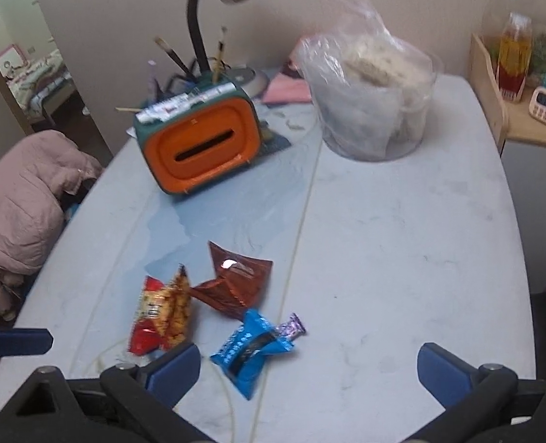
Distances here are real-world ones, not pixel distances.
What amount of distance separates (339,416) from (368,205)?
301mm

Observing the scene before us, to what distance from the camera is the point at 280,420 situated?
34.2cm

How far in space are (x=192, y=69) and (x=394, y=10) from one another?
0.506 metres

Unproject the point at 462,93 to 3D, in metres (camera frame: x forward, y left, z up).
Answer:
(0.681, -0.406, 0.296)

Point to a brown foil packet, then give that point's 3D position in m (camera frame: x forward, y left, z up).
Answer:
(233, 284), at (0.414, 0.047, -0.073)

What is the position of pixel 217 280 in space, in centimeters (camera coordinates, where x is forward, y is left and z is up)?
(41.7, 6.6, -6.8)

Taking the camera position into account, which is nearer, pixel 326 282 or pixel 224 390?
pixel 224 390

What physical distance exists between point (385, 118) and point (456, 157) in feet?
0.493

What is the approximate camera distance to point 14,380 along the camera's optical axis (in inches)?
17.16

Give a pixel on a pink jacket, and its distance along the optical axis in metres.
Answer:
(18,205), 0.890 metres

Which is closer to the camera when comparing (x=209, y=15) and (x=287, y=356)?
(x=287, y=356)

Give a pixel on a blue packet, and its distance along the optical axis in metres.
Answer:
(251, 348), 0.369 metres

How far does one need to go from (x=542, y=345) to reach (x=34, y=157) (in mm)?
1469

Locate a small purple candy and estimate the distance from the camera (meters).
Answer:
[292, 325], 0.407 meters

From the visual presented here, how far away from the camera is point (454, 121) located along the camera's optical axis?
616 millimetres

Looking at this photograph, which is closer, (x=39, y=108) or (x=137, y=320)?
(x=137, y=320)

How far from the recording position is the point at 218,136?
22.08 inches

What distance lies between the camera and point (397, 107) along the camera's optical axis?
19.74 inches

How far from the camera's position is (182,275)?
425mm

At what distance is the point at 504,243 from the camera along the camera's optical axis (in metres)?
0.421

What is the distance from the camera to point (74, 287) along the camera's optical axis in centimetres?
53.7
